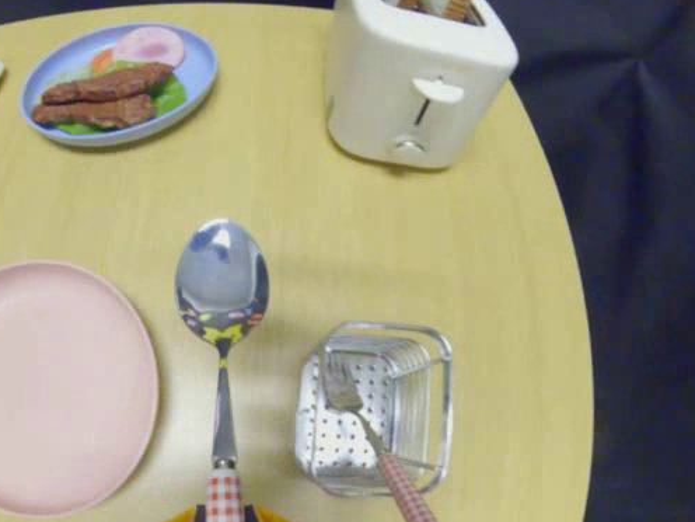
Which is closer to where the photo was taken from, the spoon at column 223, row 289 or the pink plate at column 37, row 386? Tell me briefly. -> I'd say the spoon.
Along the viewing direction, how far away is the white toaster at column 414, row 79? Tell me briefly. -> Close to 298 mm.
Which one is less deep in the scene, pixel column 549, row 236 or pixel column 304, row 215? Tell me briefly. -> I'd say pixel column 304, row 215.
Which one is deeper in the image, pixel column 304, row 56 or pixel column 565, row 56? Tell me briefly. -> Probably pixel column 565, row 56.
Distance, the white toaster at column 414, row 79 to the pink plate at column 37, row 386? Tell me briefly. -> Looks like 374 mm.
